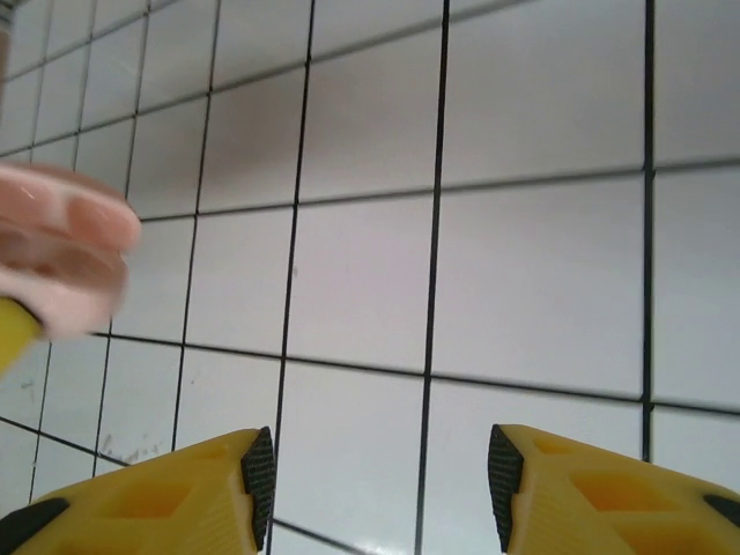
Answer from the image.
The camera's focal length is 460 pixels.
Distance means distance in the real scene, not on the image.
- dist pixel <463, 470> to pixel <421, 100>?
- Around 20.1 cm.
- Measure the straight-line distance from pixel <306, 162> to pixel <703, 109>.
- Around 21.2 cm.
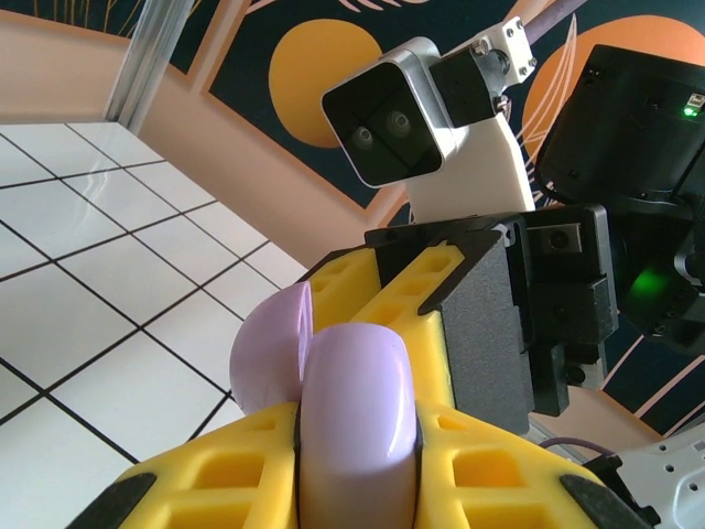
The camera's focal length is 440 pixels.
- dist pixel <338, 87> to pixel <611, 393>?
- Around 71.0 cm.
- Measure the straight-line distance from pixel <94, 114> to pixel <204, 505>.
- Around 74.8 cm.
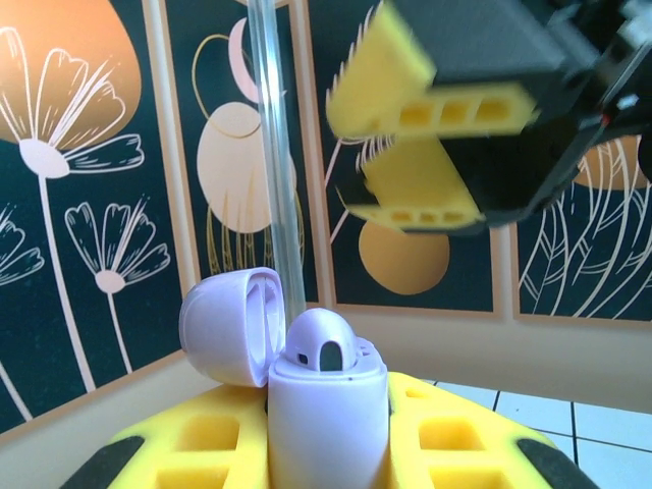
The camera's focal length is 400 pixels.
- dist pixel <534, 198> to pixel <558, 150>?
- Around 2.9 cm.
- Measure the straight-line distance from pixel <90, 215> to pixel <47, 64>.
- Around 18.5 cm.
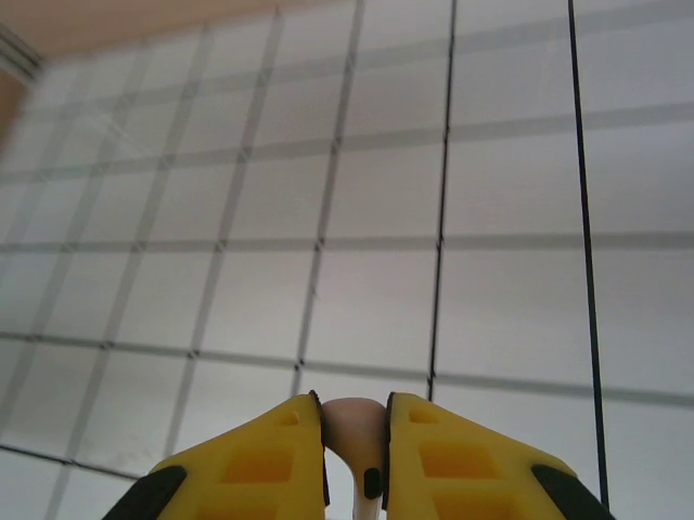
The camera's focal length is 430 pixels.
- dist pixel <370, 178> to pixel <471, 460>?
- Around 31.5 cm.
- Measure the straight-line distance from pixel <271, 446> to pixel <688, 205>.
- Around 32.0 cm.
